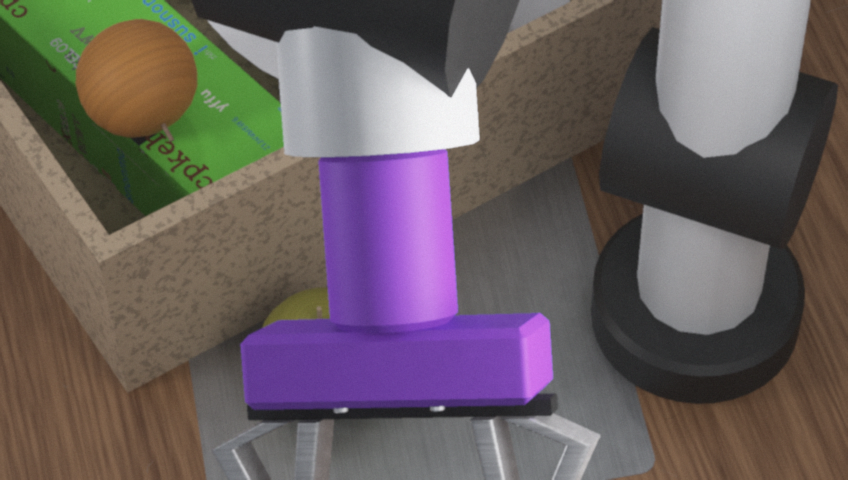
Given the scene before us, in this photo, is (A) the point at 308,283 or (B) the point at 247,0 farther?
(A) the point at 308,283

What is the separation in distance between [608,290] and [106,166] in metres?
0.29

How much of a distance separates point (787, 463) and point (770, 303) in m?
0.09

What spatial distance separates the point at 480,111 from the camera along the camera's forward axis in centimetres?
128.3

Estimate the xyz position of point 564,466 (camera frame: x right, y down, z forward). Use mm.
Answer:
(47, 76, 803)

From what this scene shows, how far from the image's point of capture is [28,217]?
129.8 centimetres

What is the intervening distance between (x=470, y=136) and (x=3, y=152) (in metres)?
0.53

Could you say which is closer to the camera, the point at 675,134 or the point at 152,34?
the point at 675,134

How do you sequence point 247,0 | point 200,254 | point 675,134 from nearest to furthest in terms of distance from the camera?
1. point 247,0
2. point 675,134
3. point 200,254

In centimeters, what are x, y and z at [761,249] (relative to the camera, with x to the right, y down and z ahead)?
(17.1, 0.5, 121.5)

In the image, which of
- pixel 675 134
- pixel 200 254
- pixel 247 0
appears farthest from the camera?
pixel 200 254

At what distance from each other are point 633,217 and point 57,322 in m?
0.32

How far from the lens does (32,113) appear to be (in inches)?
54.78

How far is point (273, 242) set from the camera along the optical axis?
125.9 cm

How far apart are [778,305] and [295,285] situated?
25.9cm

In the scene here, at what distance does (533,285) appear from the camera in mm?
1318

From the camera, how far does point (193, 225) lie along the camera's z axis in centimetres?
120.8

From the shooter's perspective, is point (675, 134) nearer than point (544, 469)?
Yes

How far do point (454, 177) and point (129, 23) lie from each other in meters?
0.20

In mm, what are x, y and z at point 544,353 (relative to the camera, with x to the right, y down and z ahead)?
(41, 39, 816)

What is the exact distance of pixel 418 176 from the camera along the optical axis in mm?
798

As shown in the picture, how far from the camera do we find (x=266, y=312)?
130.4 cm

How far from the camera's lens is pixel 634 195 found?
116.8cm
